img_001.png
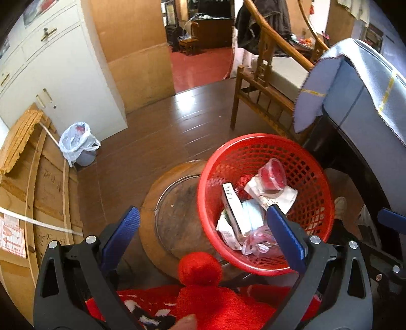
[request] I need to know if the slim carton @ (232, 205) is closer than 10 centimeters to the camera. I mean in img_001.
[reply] no
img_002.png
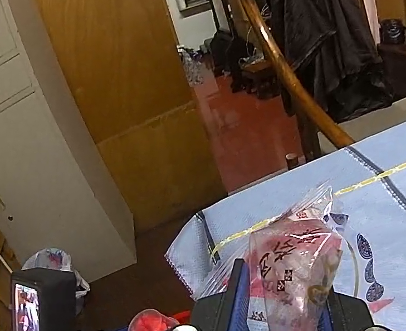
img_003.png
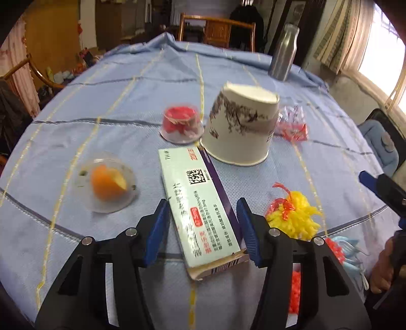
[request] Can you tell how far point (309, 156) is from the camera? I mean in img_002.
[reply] Close to 79.0 centimeters.
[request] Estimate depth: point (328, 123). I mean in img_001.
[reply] I'd say 16.9 centimeters.
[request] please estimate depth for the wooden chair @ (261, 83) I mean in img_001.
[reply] I'd estimate 59.7 centimeters.
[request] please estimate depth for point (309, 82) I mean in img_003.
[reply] Close to 43.3 centimeters.
